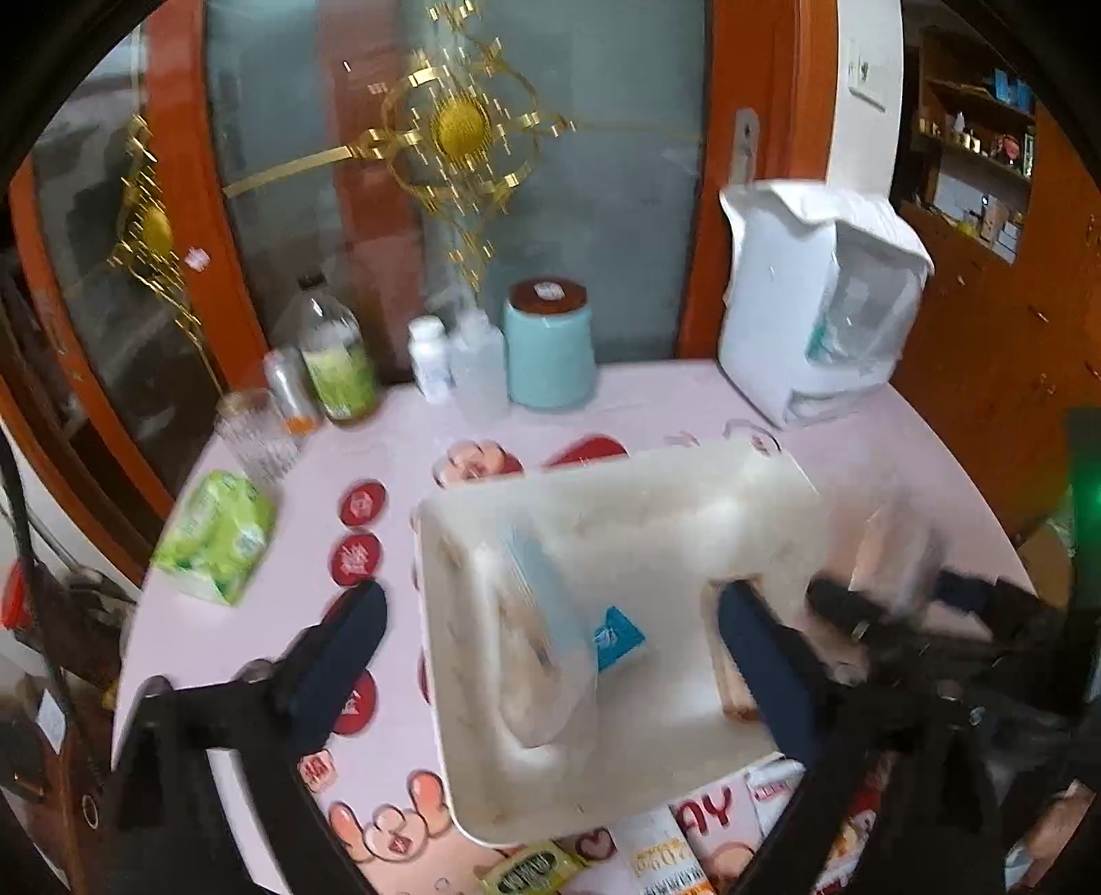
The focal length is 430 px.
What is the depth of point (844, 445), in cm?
46.3
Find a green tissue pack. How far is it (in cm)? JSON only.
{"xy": [217, 533], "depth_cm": 32.9}
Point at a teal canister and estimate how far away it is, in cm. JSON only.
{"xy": [548, 344], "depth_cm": 43.9}
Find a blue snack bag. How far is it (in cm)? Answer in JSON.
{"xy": [618, 638], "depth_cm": 29.6}
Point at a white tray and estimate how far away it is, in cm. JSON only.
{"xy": [620, 468], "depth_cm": 33.2}
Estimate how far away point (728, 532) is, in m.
0.377
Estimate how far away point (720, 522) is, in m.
0.386
